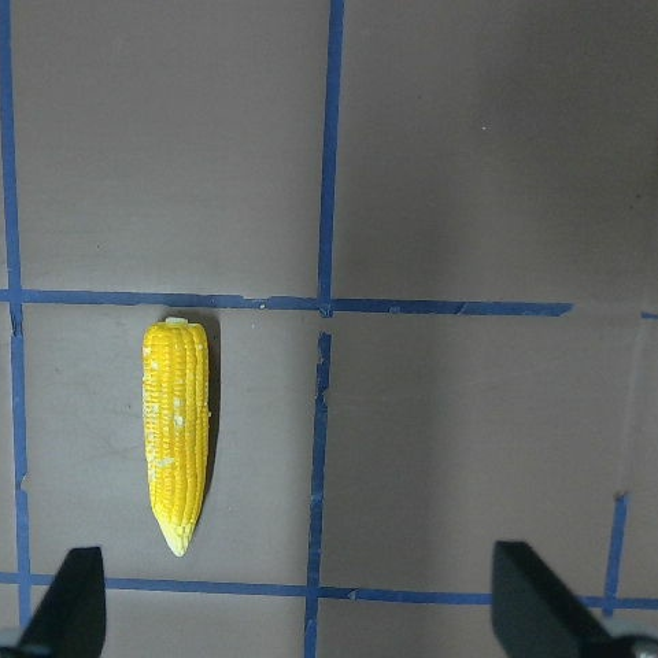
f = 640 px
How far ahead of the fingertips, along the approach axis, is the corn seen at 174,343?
about 28.5 centimetres

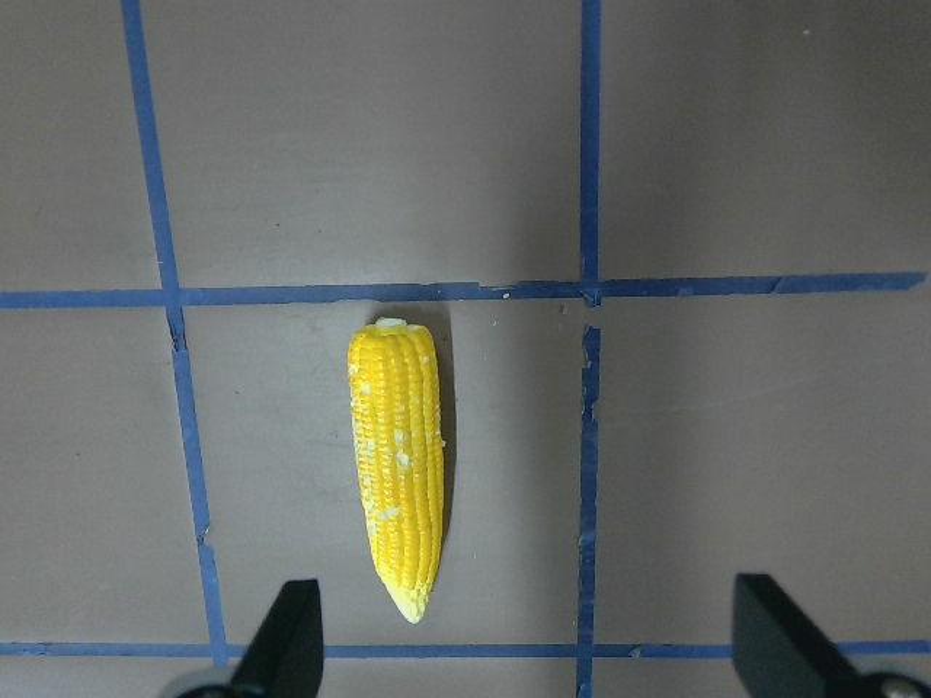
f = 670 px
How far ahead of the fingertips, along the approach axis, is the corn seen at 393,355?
about 18.7 centimetres

